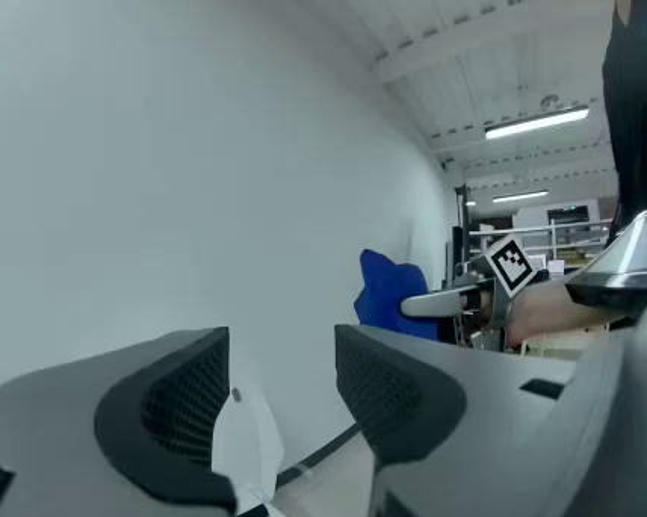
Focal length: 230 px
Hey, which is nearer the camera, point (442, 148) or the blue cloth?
The blue cloth.
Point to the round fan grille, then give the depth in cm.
Not in this picture.
